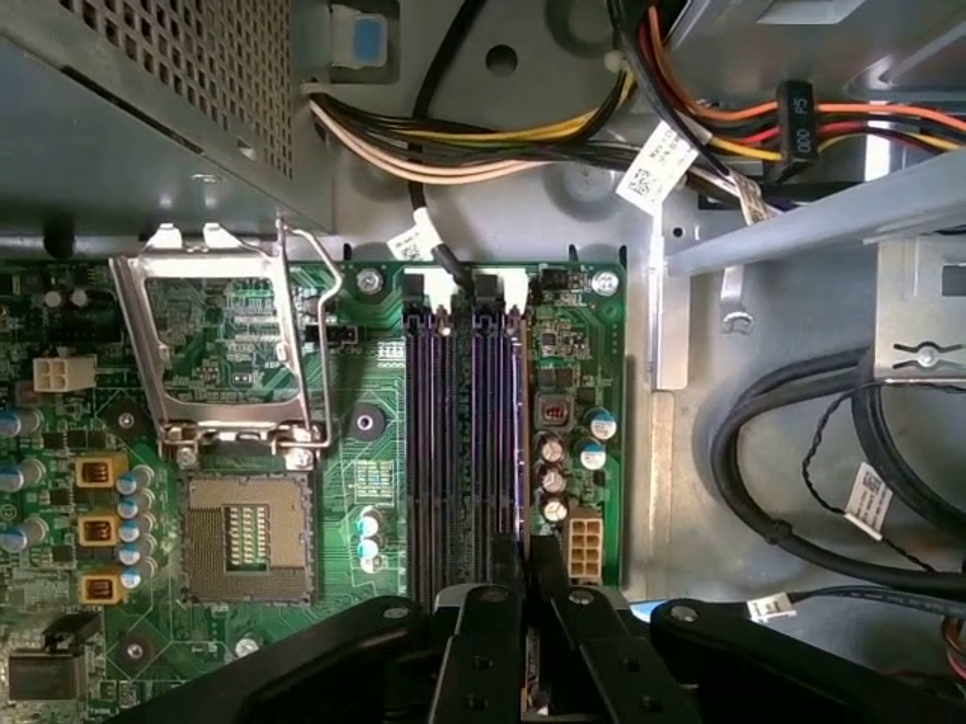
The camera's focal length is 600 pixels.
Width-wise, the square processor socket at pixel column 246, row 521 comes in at 40 mm.
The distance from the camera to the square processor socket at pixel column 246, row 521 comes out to 187 mm.
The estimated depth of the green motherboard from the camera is 190 mm.
